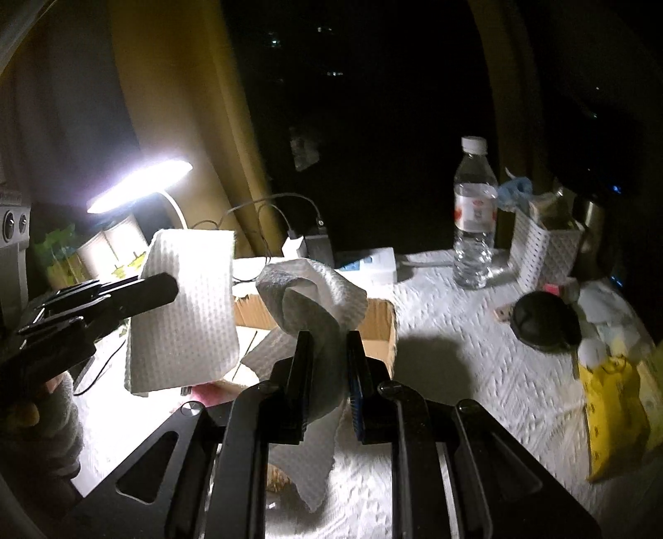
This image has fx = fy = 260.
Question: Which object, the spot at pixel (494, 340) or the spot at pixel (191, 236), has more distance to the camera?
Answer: the spot at pixel (494, 340)

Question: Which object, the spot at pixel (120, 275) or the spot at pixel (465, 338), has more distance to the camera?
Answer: the spot at pixel (120, 275)

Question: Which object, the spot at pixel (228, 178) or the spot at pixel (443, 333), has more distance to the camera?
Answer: the spot at pixel (228, 178)

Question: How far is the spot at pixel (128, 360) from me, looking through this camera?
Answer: 4.9 in

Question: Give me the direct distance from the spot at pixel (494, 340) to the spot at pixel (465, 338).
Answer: 1.7 in

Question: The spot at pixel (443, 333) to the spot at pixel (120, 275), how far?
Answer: 21.9 in

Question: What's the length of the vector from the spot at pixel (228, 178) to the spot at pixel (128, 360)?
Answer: 20.6 in

